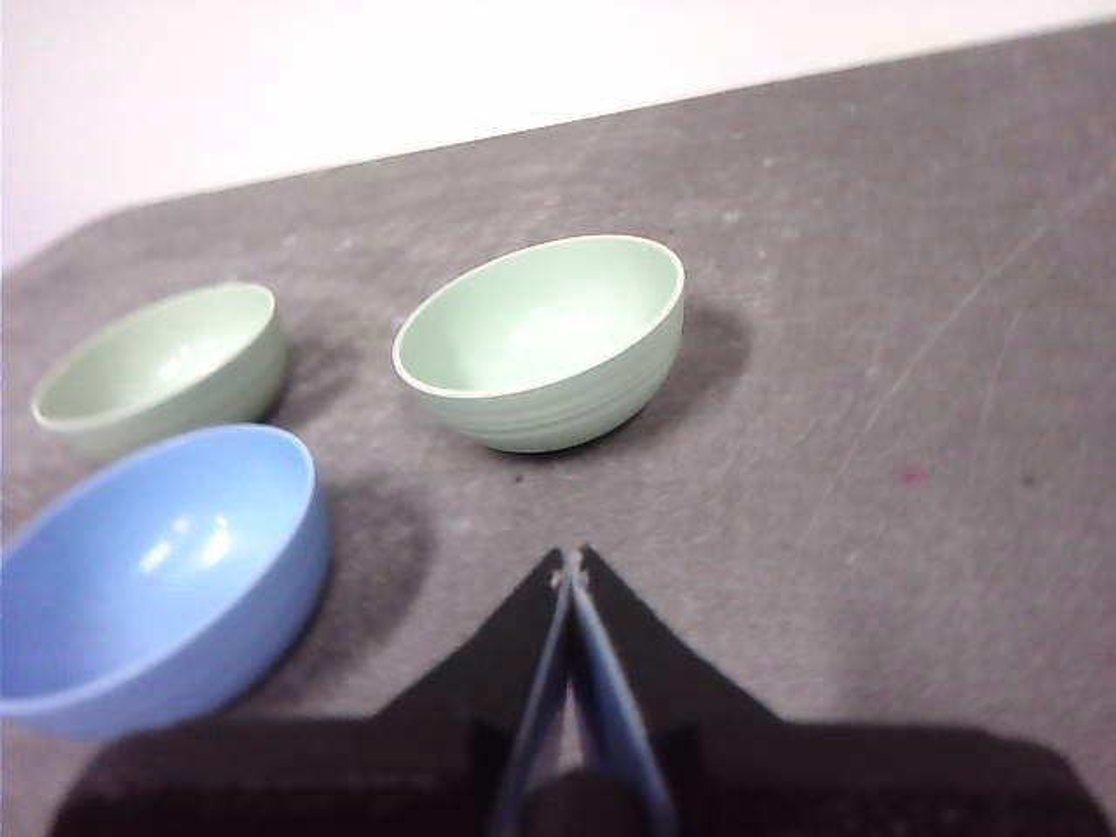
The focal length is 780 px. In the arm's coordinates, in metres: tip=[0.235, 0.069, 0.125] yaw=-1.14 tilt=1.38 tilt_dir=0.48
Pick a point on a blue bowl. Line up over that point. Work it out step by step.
Blue bowl: at (159, 578)
Going straight down, the gripper lands: below the image
Offset right in the image ≈ -0.215 m
Offset up in the image ≈ 0.157 m
Image right, in the arm's axes = (cos(yaw), sin(yaw)) = (cos(-1.14), sin(-1.14)) = (0.418, -0.909)
Image up, in the arm's axes = (-sin(yaw), cos(yaw)) = (0.909, 0.418)
Move = offset right × image right + offset up × image up = -0.215 × (0.418, -0.909) + 0.157 × (0.909, 0.418) = (0.053, 0.261) m
New position = tip + move = (0.235, 0.069) + (0.053, 0.261) = (0.288, 0.330) m
Distance to move = √(0.053² + 0.261²) = 0.266 m
Lined up already (within 0.02 m)? 0.266 ≥ 0.02, so no
